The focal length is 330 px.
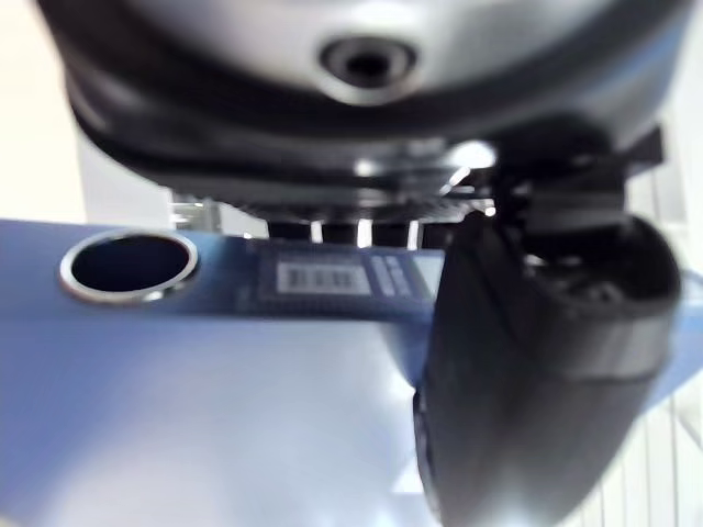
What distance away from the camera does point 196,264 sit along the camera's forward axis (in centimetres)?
7.0

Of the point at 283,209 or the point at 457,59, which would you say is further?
the point at 283,209

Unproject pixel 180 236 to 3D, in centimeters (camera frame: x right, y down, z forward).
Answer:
(-4.1, -1.1, 7.3)

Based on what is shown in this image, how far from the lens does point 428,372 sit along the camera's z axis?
0.077 meters

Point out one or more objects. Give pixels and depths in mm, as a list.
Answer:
- small label (319,277): 76 mm

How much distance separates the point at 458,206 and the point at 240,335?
5.5 centimetres

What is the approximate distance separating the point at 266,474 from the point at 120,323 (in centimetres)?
6.2

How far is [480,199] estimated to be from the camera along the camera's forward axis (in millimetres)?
67

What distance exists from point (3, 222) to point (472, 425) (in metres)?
0.106

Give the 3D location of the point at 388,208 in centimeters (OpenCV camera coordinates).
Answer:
(0.5, -1.7, 7.3)

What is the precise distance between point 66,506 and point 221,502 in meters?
0.043

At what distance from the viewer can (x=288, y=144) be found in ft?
0.163

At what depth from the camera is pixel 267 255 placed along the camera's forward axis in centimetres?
7.8

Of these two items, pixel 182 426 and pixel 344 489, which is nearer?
pixel 182 426

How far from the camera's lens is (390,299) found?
76 mm

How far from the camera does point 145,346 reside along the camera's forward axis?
0.065m

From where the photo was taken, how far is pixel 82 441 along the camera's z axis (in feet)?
0.258

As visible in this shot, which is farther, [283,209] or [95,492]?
[95,492]
